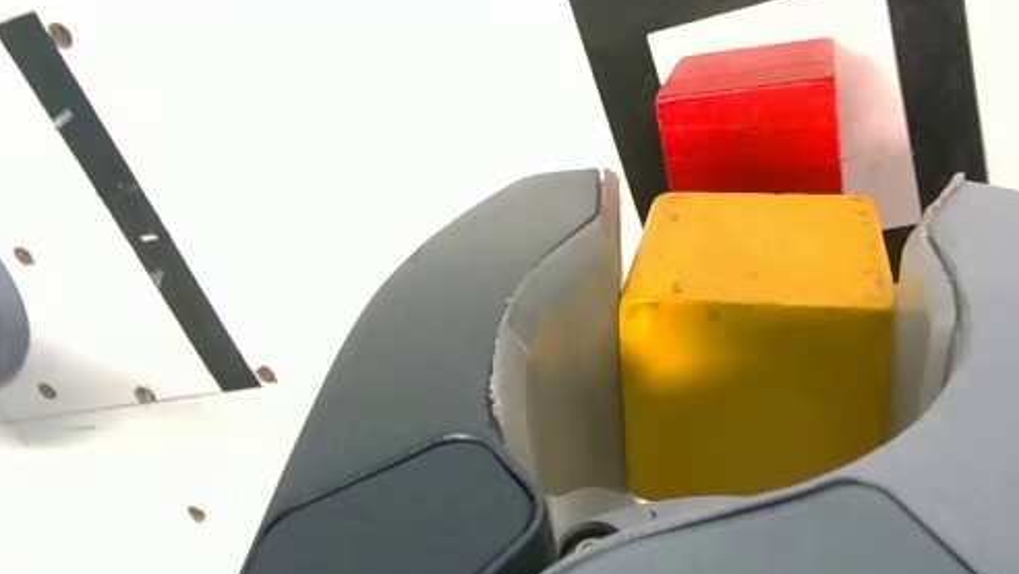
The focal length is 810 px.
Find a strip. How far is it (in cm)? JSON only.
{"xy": [119, 202], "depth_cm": 28.6}
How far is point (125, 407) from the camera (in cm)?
33.9
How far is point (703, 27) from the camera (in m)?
0.214
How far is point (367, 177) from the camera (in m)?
0.259
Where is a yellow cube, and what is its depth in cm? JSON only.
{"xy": [761, 349], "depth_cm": 11.3}
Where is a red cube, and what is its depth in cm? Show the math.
Location: (752, 112)
Edges: (657, 117), (839, 117)
Size in the image = 839 - 657 = 182 px
Physical size ≈ 4.1 cm
Distance from the camera = focal length · physical size / size in the image = 810 · 4.1 / 182 = 18.2 cm
